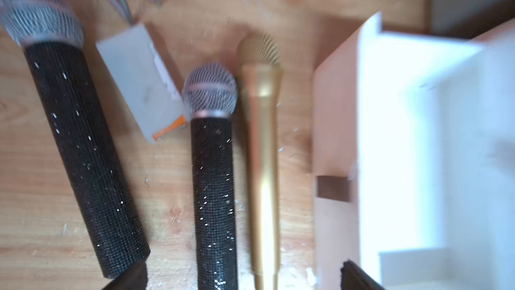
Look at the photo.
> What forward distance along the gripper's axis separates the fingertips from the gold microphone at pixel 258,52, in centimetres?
13.8
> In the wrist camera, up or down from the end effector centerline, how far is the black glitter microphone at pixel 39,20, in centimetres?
up: 11.1
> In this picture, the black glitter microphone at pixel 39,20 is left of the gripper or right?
left
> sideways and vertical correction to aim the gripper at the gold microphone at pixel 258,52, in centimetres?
right: 1.7 and up: 9.1
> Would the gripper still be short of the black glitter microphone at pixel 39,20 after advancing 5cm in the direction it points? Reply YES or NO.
YES
